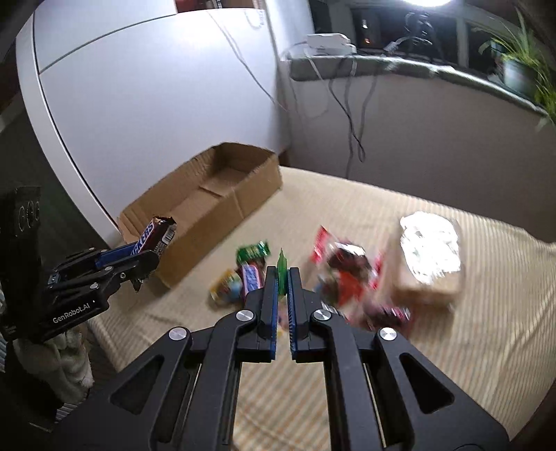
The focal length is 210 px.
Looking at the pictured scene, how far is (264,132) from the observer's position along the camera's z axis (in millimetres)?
626

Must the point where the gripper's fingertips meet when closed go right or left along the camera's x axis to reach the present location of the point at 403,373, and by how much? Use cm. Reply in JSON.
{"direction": "right", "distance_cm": 3.6}

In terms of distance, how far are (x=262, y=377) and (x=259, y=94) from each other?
647 millimetres

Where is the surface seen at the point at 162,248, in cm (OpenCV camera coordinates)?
(-10.7, 2.7, 17.4)

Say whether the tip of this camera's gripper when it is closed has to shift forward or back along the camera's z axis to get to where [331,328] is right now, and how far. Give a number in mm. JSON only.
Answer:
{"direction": "back", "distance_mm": 61}

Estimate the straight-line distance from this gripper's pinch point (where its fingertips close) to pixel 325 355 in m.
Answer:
0.07

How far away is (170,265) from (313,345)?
0.727ft

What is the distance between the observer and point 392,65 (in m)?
0.38

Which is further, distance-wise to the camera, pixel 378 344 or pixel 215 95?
pixel 215 95

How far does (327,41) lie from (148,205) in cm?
65.5

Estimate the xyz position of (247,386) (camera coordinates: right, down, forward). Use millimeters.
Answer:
(-30, 158, 155)

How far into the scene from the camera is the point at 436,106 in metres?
0.38

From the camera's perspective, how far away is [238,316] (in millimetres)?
77

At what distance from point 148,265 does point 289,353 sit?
152 mm

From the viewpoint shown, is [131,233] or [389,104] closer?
[131,233]

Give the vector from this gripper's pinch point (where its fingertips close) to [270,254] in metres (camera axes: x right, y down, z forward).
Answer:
(-0.013, 0.008, 0.140)

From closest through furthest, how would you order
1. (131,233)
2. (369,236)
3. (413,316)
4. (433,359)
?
1. (433,359)
2. (413,316)
3. (369,236)
4. (131,233)

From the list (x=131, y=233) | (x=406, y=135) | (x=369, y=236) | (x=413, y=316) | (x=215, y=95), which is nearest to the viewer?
(x=413, y=316)

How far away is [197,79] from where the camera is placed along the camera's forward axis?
1.247ft

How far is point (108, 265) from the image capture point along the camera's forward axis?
0.13 metres

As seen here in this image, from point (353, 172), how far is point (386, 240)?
475mm

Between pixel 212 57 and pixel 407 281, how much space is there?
567 millimetres

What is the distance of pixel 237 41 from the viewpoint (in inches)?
16.13

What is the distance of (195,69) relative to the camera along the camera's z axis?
0.36m

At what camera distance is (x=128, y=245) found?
170 millimetres

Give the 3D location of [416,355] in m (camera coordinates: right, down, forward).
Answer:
(0.045, 0.045, 0.049)
